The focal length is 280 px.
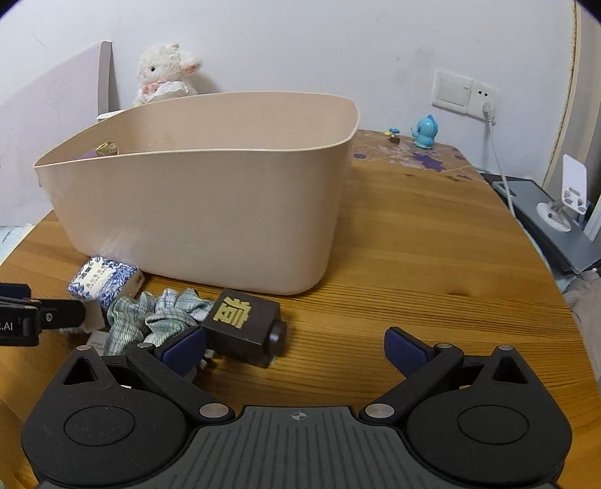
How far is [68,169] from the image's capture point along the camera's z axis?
0.469 ft

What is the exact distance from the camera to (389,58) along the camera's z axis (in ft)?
1.463

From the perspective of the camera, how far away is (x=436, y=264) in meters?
0.247

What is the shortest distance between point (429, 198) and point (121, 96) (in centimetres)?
77.2

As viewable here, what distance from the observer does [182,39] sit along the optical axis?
0.443 meters

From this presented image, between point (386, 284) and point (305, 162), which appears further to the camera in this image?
point (386, 284)

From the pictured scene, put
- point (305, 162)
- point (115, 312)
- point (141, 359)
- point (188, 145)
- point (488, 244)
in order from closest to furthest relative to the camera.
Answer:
point (141, 359) < point (305, 162) < point (115, 312) < point (488, 244) < point (188, 145)

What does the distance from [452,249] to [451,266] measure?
2.9cm

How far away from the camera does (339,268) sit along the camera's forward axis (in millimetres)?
241

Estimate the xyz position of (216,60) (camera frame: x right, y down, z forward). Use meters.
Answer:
(-0.186, -0.454, 0.485)

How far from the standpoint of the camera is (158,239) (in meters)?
0.178

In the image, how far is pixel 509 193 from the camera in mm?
422

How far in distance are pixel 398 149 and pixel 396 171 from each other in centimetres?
11.3

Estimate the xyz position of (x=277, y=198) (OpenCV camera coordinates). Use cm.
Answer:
(-1.2, -3.4, 14.2)

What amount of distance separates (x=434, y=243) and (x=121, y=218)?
0.287 meters

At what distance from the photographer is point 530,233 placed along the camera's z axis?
0.402 meters

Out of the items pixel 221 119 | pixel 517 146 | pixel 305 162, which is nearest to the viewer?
pixel 305 162

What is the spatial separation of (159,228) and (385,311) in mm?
174

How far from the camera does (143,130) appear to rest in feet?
1.007

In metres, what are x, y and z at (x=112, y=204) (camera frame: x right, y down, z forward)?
(-0.130, -0.042, 0.160)

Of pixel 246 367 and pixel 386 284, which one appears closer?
pixel 246 367

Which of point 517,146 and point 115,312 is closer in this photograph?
point 115,312

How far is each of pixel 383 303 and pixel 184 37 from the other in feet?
2.212
